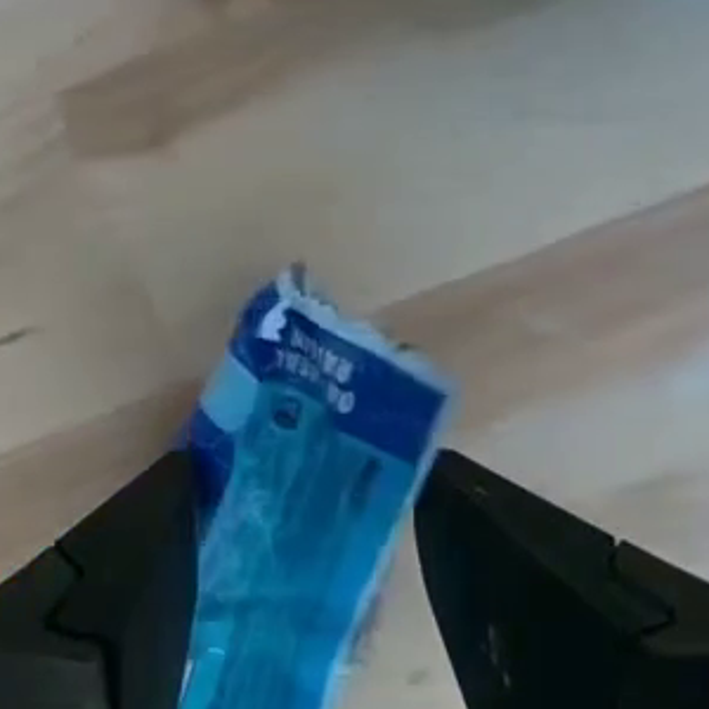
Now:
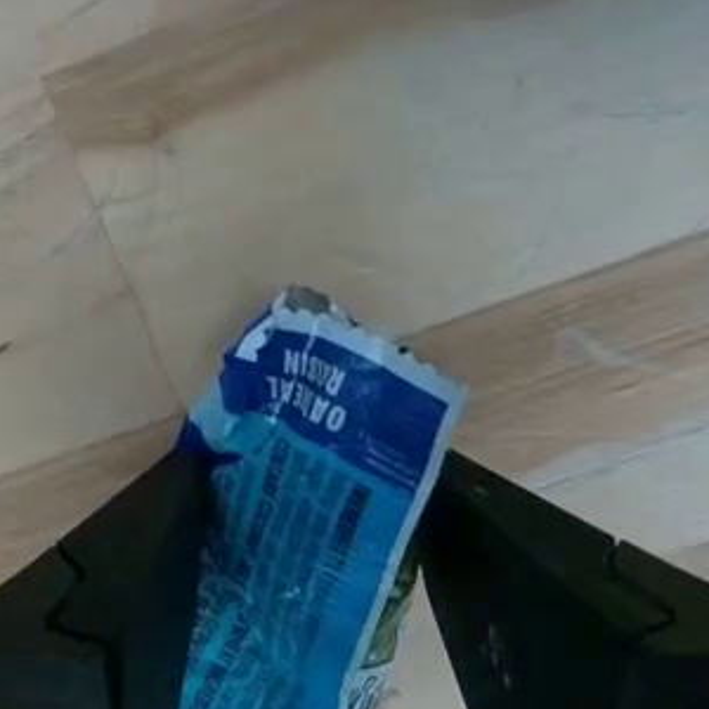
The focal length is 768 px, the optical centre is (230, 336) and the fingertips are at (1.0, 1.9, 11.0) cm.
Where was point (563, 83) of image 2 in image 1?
[507, 92]
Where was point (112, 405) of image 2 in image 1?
[121, 377]
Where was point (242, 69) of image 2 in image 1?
[230, 85]
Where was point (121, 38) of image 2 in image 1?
[123, 59]
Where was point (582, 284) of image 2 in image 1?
[526, 264]
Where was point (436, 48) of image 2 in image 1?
[397, 62]
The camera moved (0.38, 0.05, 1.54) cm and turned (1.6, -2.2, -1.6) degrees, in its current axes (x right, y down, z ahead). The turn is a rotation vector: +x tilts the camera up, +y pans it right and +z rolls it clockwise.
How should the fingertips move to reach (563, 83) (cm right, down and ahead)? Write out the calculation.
In image 1: (507, 92)
Lens distortion: small
Without the rotation = (507, 92) rotated by (-1.6, 2.2, 1.6) degrees = (545, 120)
Parallax in y = 120 - 83 = 37 px
Pixels from centre = 120 - 336 = -216 px
Depth = (focal length * move down - pixels from centre * move ahead) / parallax = (768 * 0.05 - (-216) * 1.54) / 37 = (38.4 - (-332.64)) / 37 = 371.04 / 37 = 10.0 cm
Right of the camera = (x - centre x) * depth / focal length = (563 - 230) * 10.0 / 768 = 4.3 cm
Down from the camera = (y - centre y) * depth / focal length = (83 - 336) * 10.0 / 768 = -3.3 cm
From the fingertips = (right, down, depth) - fingertips = (4.3, -3.3, 10.0) - (1.0, 1.9, 11.0) = (3.3, -5.2, -1.0) cm
Between the fingers? no
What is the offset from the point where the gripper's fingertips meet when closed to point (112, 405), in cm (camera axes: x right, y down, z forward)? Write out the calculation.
In image 1: (121, 377)
Lens distortion: small
Without the rotation = (121, 377) rotated by (-1.6, 2.2, 1.6) degrees = (149, 396)
Parallax in x = 149 - 112 = 37 px
Pixels from centre = 149 - 230 = -81 px
Depth = (focal length * move right - pixels from centre * move ahead) / parallax = (768 * 0.38 - (-81) * 1.54) / 37 = (291.84 - (-124.74)) / 37 = 416.58 / 37 = 11.3 cm
Right of the camera = (x - centre x) * depth / focal length = (112 - 230) * 11.3 / 768 = -1.7 cm
Down from the camera = (y - centre y) * depth / focal length = (405 - 336) * 11.3 / 768 = 1.0 cm
From the fingertips = (right, down, depth) - fingertips = (-1.7, 1.0, 11.3) - (1.0, 1.9, 11.0) = (-2.7, -0.9, 0.3) cm
Between the fingers? maybe
